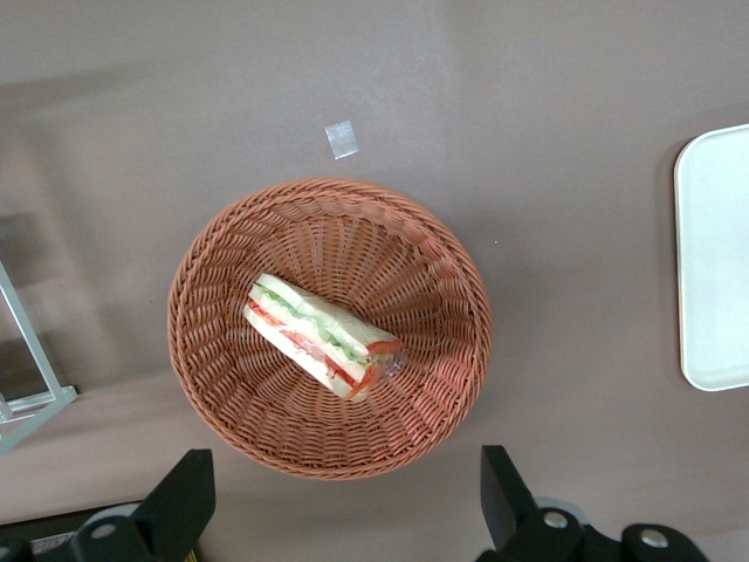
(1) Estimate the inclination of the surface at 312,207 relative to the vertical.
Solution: 26°.
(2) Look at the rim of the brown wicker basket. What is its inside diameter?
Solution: 27.3 centimetres.
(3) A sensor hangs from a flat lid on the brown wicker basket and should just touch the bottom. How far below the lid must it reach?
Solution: 4.6 centimetres.
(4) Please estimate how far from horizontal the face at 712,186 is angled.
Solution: 1°.
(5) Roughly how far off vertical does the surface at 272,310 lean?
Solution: 46°.
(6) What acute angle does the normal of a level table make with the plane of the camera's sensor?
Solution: 76°.
